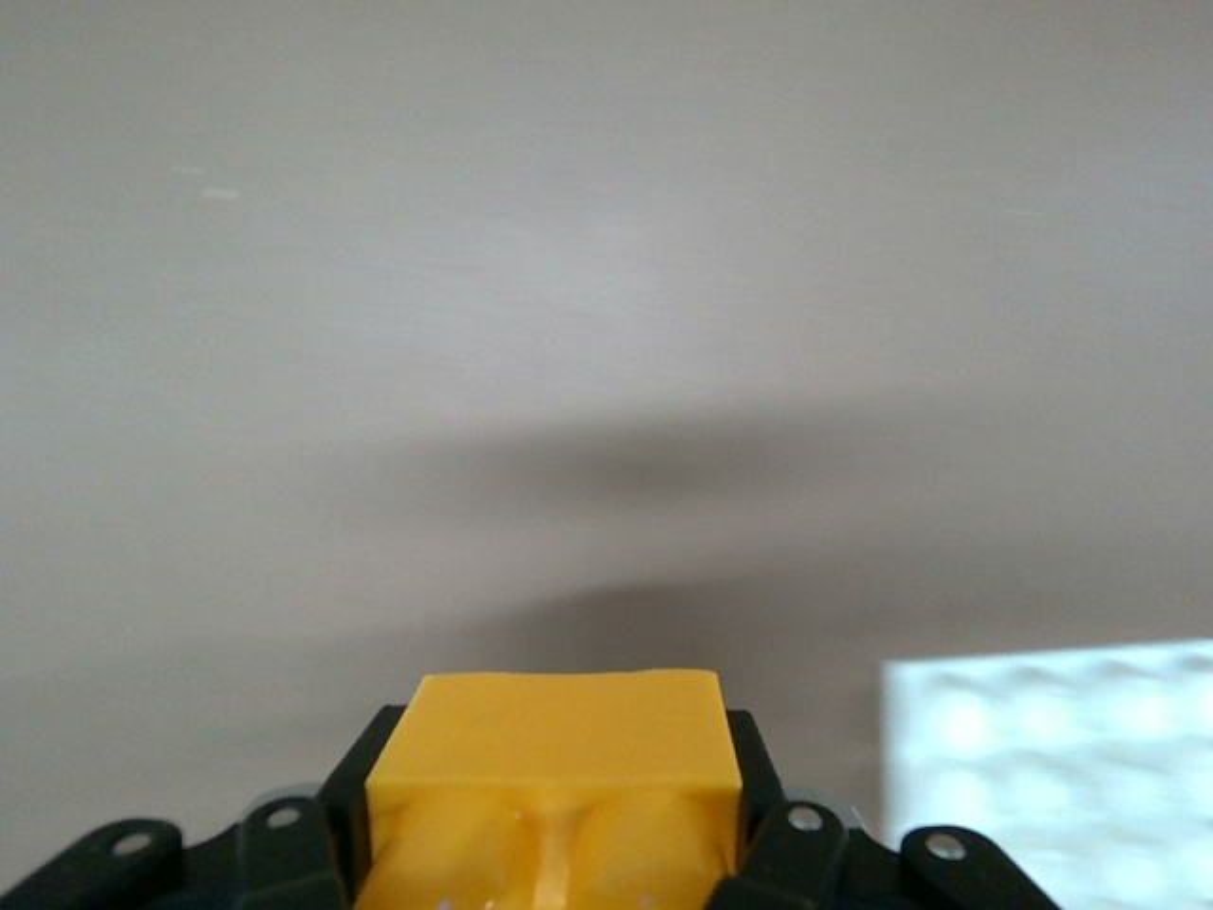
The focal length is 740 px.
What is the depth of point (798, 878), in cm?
9.4
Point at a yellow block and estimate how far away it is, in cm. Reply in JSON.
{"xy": [524, 791], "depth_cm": 11.9}
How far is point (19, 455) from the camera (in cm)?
25.7
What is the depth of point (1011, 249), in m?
0.256
